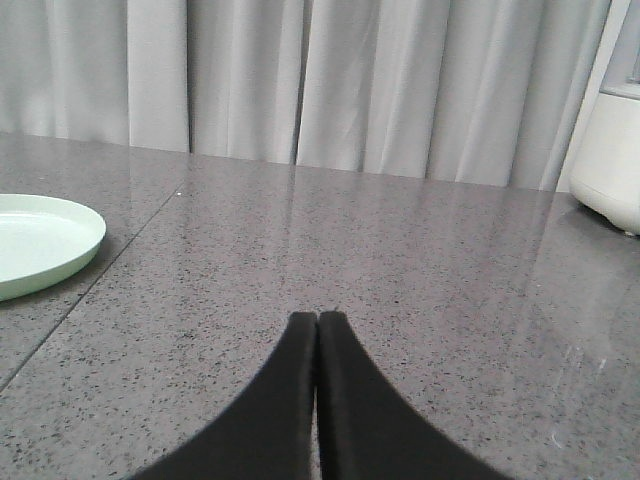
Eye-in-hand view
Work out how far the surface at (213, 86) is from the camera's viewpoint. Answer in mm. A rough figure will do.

Looks like 756 mm.

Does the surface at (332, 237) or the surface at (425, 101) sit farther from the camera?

It's the surface at (425, 101).

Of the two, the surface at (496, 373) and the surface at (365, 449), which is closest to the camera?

The surface at (365, 449) sits closer.

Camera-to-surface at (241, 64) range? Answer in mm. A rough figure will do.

Somewhere near 736 mm.

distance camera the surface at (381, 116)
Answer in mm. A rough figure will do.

Maybe 775 mm.

